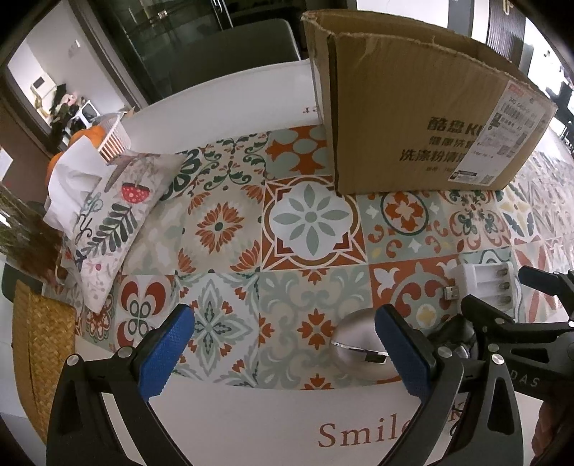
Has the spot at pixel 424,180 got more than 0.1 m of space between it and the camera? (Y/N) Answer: Y.
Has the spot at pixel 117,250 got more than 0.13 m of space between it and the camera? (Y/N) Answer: Y.
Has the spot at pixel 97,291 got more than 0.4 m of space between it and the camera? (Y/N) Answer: N.
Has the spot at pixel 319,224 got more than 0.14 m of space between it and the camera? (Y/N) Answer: Y.
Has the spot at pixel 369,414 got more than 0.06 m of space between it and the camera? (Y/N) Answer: Y.
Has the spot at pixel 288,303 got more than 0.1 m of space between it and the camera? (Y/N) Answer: Y.
